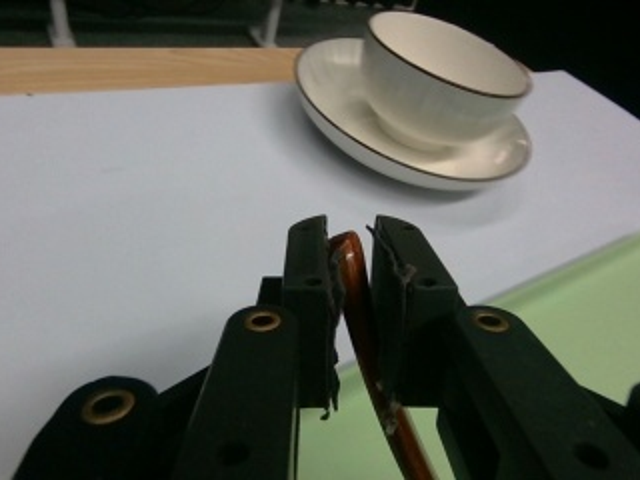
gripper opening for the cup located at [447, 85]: 4 inches
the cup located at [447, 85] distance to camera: 10 inches
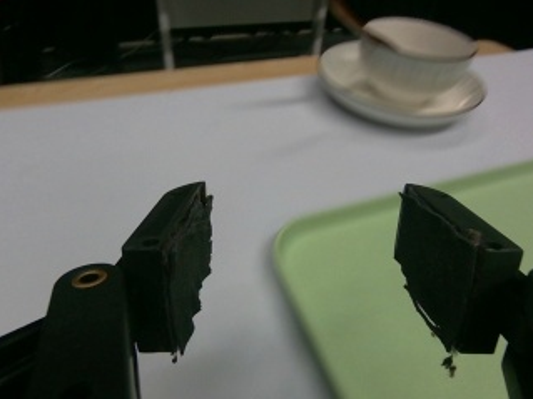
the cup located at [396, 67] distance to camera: 13 inches
